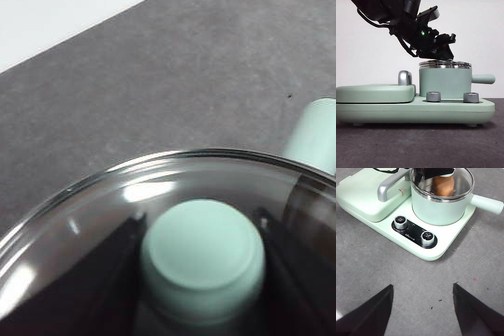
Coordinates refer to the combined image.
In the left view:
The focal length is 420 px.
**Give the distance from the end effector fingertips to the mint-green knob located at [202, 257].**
The fingertips are 2.8cm from the mint-green knob located at [202, 257].

